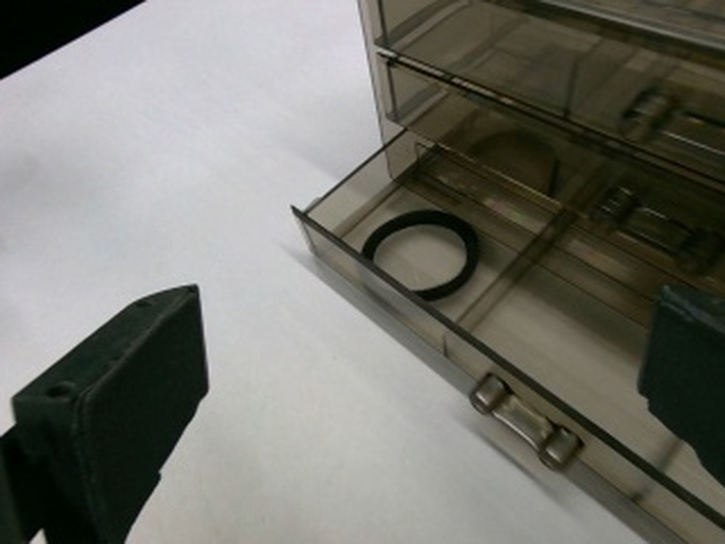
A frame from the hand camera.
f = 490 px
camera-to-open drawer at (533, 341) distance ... 7.1 in
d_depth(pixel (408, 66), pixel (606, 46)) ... 2.3 in
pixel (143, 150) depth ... 11.6 in
